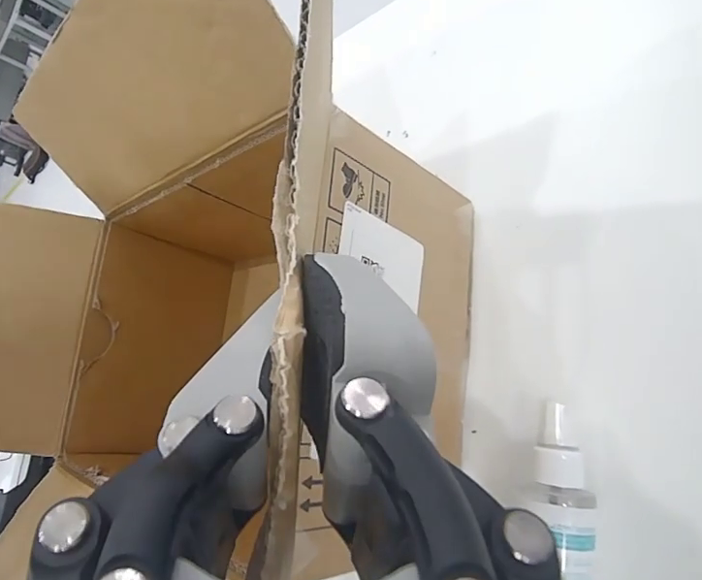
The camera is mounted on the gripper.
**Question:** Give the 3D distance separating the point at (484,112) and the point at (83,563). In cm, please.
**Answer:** 37.3 cm

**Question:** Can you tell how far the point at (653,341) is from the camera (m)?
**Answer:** 0.260 m

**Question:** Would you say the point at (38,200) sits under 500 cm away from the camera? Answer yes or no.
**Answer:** Yes

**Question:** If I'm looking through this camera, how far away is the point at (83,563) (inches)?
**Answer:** 2.4 in

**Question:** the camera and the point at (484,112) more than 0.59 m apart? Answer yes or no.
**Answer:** No

